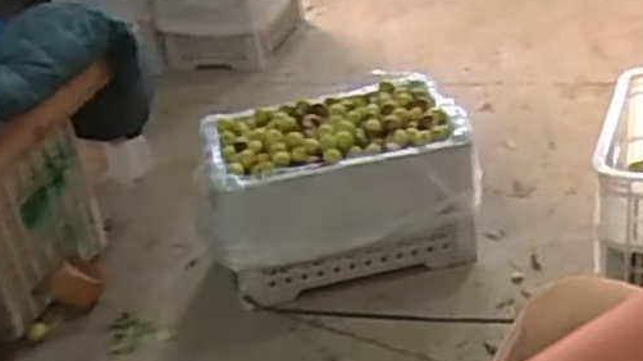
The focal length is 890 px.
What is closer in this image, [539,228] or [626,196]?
[626,196]

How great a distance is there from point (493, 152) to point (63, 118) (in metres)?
0.85

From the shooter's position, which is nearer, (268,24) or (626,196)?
(626,196)

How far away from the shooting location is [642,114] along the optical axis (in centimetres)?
139.7

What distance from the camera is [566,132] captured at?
6.306 feet

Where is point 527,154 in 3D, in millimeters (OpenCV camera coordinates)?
(423, -54, 1807)

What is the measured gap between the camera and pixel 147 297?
1538mm

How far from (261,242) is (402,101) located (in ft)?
1.15

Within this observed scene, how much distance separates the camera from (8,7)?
1.92m

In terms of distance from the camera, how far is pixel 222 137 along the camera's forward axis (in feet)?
4.96

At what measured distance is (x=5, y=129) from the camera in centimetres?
127.5

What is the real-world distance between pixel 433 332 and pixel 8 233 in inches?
27.16

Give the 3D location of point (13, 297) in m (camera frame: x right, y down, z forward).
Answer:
(-0.504, 0.192, 1.470)

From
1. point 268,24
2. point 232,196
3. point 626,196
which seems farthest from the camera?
point 268,24

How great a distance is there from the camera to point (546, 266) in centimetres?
147.2

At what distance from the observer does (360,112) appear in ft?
4.96

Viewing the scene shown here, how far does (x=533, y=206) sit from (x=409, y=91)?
0.33 m

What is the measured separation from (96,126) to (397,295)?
24.35 inches

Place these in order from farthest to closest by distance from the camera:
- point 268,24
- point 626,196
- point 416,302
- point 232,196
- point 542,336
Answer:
point 268,24 > point 416,302 > point 232,196 > point 626,196 > point 542,336

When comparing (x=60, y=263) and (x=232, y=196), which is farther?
(x=60, y=263)

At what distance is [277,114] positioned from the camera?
60.88 inches

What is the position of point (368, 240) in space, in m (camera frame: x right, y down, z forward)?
(0.077, 0.098, 1.461)

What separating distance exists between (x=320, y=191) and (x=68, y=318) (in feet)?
1.62
